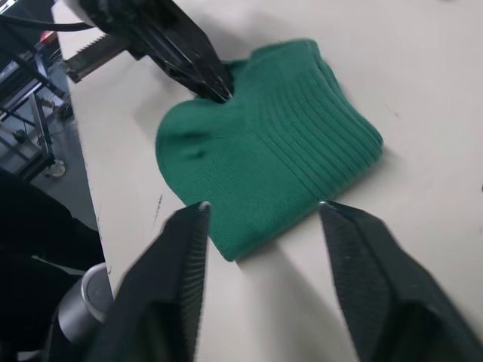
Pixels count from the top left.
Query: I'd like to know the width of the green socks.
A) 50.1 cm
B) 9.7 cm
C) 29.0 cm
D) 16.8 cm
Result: B)
